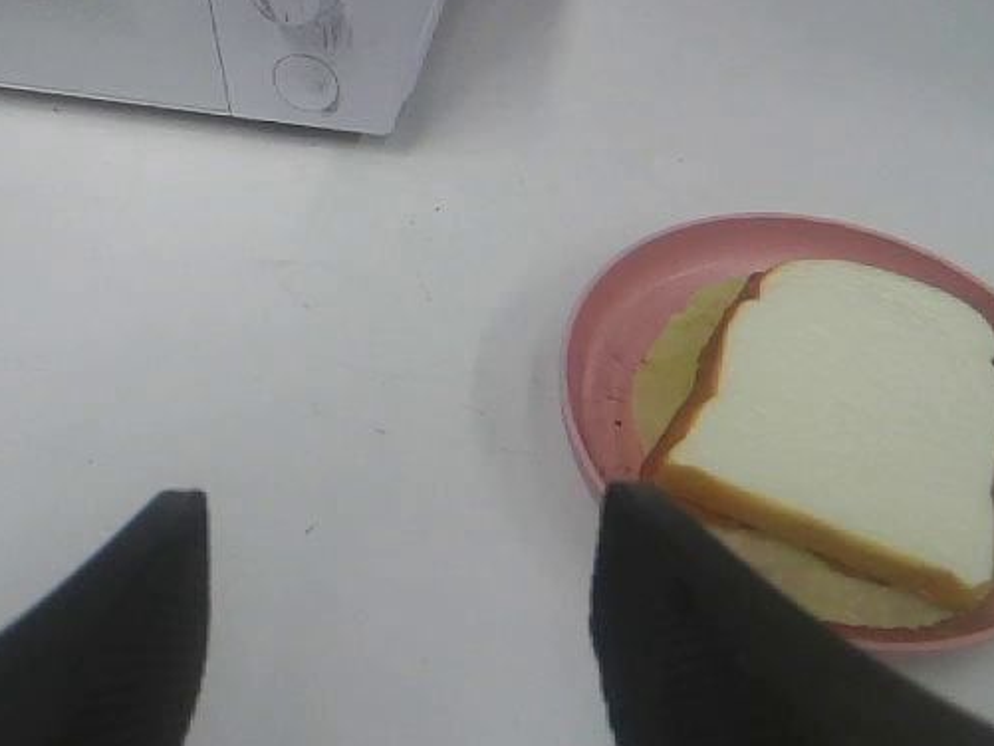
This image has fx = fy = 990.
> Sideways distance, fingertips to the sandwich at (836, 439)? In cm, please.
16.3 centimeters to the right.
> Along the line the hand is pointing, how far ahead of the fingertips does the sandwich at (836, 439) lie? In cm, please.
21.7 centimeters.
